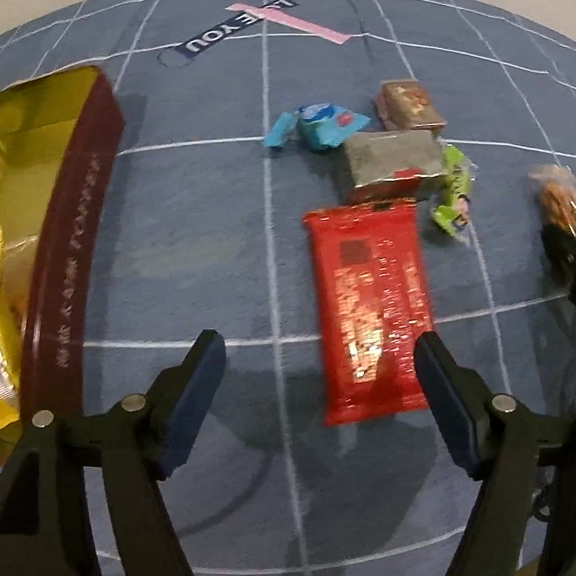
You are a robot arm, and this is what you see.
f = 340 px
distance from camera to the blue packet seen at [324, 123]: 18 centimetres
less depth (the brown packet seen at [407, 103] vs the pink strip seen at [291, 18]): the brown packet
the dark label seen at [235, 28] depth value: 26 centimetres
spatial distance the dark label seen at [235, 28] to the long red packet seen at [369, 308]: 27 centimetres
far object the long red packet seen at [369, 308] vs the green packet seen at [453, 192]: the green packet
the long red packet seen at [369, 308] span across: 6 centimetres
